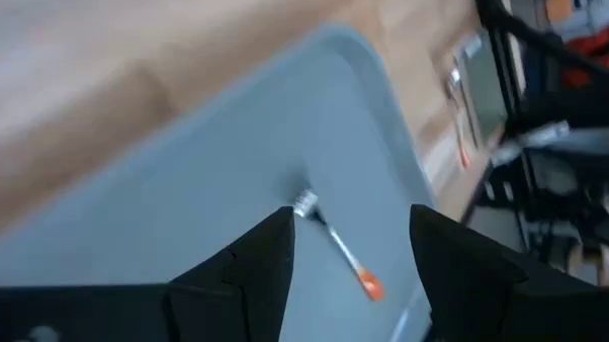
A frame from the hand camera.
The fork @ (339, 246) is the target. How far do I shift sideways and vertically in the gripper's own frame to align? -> Right: 0.7cm and down: 13.6cm
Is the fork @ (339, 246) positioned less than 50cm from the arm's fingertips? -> Yes
